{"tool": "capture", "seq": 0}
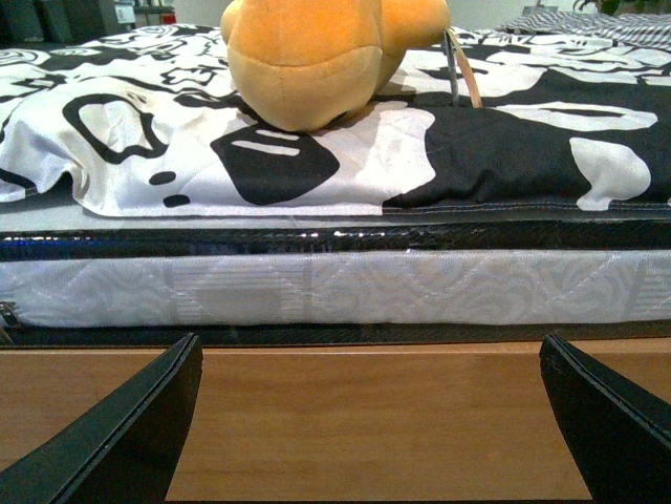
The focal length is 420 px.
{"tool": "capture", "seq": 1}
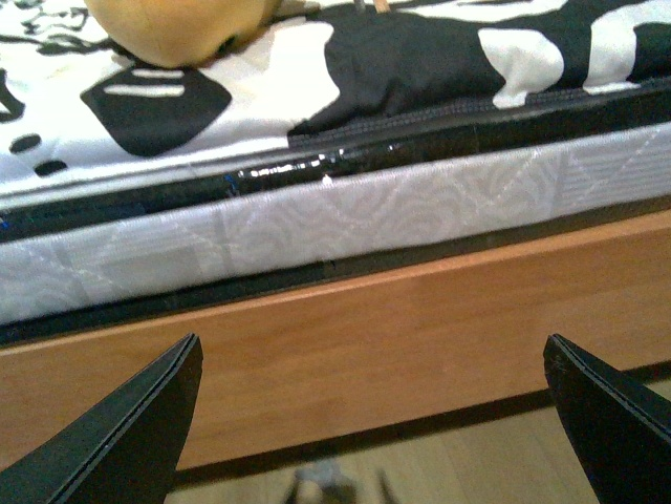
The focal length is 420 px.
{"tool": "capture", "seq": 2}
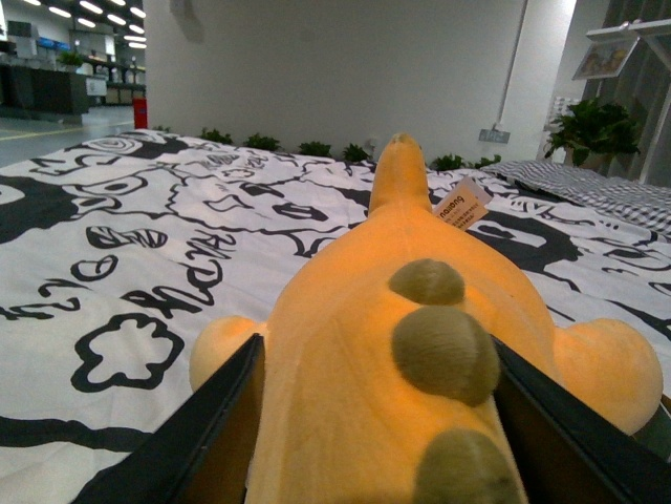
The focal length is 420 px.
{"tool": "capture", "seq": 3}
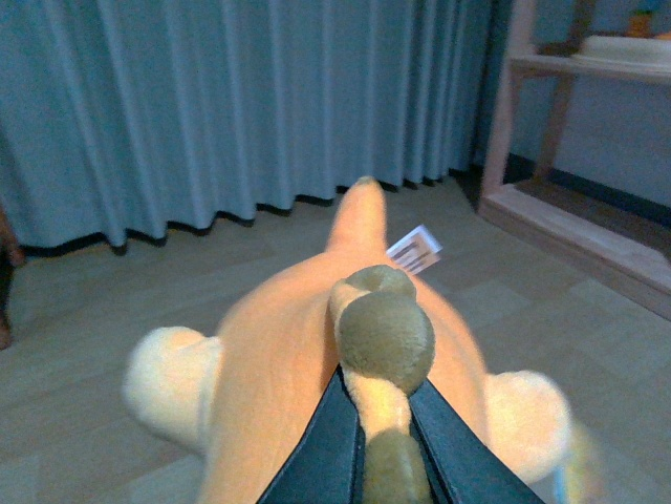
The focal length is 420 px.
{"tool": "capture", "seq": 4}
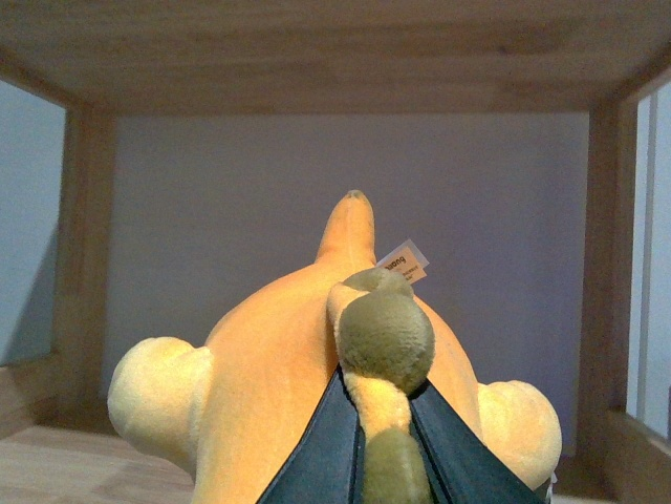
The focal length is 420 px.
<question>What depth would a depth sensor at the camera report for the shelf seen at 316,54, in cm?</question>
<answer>37.2 centimeters</answer>
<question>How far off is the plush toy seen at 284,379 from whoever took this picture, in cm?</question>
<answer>11.7 centimeters</answer>
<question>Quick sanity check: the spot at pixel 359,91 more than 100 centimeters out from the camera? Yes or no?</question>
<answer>No</answer>
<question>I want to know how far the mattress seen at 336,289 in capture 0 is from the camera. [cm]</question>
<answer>25.6 centimeters</answer>
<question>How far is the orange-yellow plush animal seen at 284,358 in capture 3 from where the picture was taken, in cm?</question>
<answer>11.2 centimeters</answer>
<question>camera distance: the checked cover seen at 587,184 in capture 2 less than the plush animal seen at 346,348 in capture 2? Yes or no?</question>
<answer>No</answer>
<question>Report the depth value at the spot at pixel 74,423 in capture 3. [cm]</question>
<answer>70.0 centimeters</answer>
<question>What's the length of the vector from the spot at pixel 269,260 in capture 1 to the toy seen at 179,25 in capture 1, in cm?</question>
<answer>13.4 centimeters</answer>
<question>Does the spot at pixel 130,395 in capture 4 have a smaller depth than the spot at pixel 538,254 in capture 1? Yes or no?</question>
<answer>Yes</answer>
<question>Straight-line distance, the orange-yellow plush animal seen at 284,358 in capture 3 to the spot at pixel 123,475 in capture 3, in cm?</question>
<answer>66.8 centimeters</answer>
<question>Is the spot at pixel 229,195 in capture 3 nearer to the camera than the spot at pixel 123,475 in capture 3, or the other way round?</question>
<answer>The spot at pixel 123,475 in capture 3</answer>
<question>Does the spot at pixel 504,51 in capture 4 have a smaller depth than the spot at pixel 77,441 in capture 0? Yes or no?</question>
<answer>No</answer>
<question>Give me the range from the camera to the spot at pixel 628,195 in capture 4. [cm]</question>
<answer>38.7 centimeters</answer>
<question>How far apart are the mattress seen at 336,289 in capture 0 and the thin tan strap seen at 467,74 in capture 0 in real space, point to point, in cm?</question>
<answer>21.2 centimeters</answer>
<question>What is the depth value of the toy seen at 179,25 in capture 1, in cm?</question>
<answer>21.7 centimeters</answer>
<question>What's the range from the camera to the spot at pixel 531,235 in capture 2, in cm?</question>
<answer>66.4 centimeters</answer>
